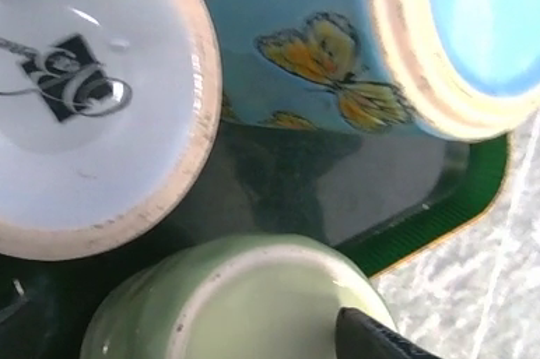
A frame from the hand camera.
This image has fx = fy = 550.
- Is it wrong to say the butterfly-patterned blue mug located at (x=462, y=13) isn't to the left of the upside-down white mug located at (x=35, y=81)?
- no
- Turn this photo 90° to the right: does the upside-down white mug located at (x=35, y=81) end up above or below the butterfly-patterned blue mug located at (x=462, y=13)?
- above
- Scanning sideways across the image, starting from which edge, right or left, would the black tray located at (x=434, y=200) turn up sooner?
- right
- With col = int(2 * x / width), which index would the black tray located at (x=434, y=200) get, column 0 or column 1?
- column 1
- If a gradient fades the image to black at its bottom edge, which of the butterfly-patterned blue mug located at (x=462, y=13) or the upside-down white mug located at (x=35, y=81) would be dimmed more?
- the upside-down white mug
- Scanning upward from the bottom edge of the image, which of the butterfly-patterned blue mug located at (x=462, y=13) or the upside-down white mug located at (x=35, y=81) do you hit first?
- the upside-down white mug
